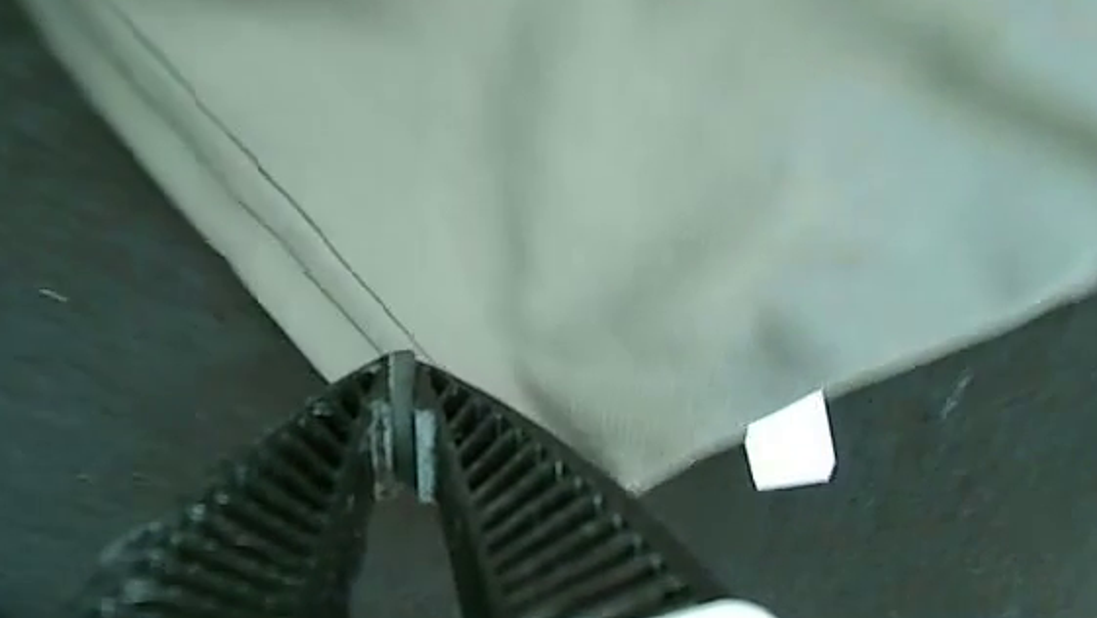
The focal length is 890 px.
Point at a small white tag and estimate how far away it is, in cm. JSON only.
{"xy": [787, 444], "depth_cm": 19.7}
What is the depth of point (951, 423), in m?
0.195
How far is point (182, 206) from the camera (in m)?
0.165
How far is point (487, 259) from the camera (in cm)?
17.9
